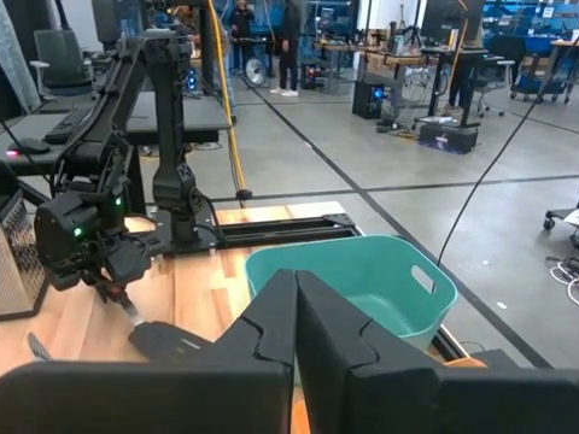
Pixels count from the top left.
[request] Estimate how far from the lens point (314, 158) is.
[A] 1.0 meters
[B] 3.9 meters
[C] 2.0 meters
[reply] [B]
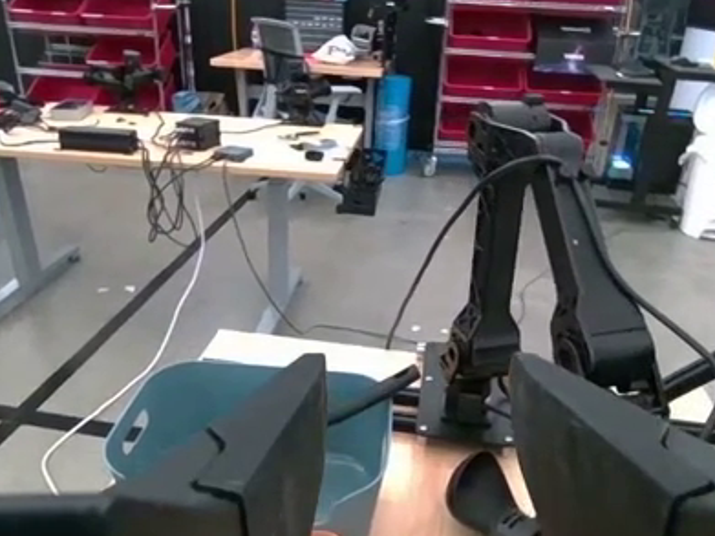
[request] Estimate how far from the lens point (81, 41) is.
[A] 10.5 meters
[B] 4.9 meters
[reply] [B]
